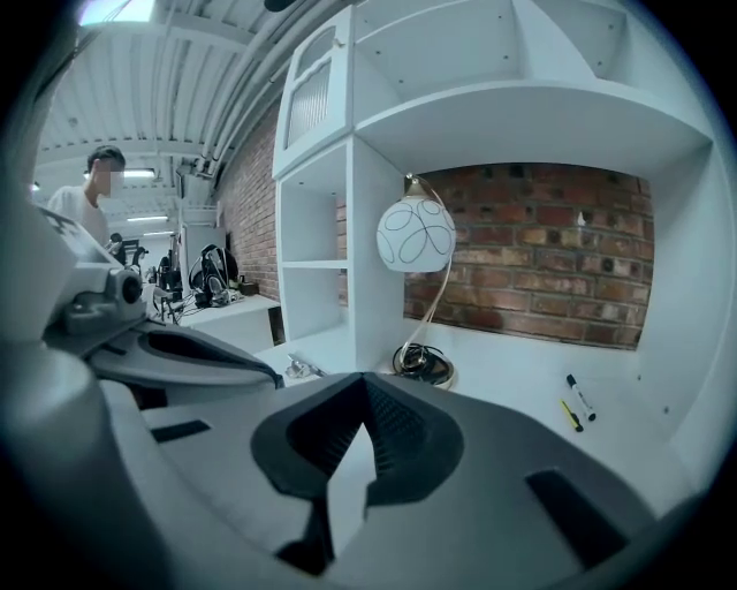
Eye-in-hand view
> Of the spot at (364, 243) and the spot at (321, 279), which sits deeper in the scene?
The spot at (321, 279).
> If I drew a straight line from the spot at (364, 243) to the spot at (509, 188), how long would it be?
Roughly 42.5 centimetres in a straight line.
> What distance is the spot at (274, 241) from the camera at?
111.4 centimetres from the camera.
